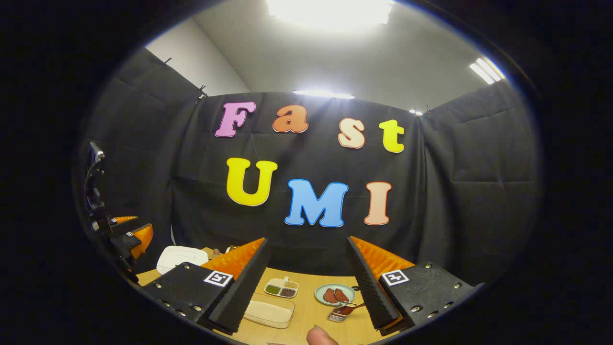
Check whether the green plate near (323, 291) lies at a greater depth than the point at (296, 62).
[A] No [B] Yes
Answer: A
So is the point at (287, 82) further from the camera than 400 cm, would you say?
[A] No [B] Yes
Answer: A
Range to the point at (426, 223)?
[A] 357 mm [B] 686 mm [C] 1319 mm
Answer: B
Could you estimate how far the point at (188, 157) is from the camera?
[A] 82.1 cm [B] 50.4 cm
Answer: A
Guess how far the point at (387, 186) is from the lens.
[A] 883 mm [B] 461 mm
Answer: A
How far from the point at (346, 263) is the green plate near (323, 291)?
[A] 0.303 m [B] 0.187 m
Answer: A
